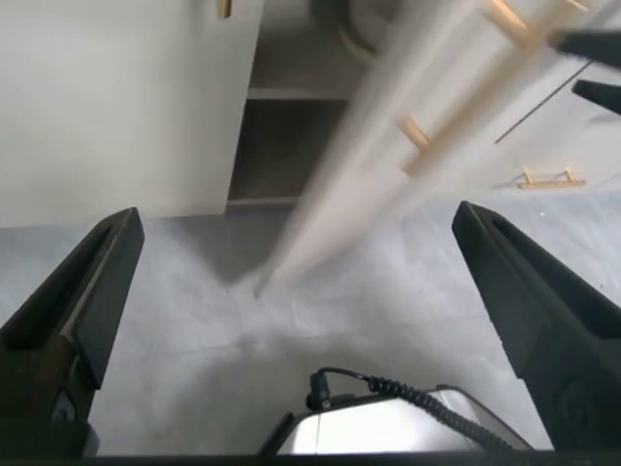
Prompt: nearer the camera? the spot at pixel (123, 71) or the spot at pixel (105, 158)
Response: It looks like the spot at pixel (123, 71) is nearer.

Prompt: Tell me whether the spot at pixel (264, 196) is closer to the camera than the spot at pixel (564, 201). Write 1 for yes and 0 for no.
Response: 1

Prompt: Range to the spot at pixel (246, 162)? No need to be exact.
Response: 77 cm, roughly.

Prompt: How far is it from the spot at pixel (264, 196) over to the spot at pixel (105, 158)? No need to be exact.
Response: About 31 cm, straight-line.

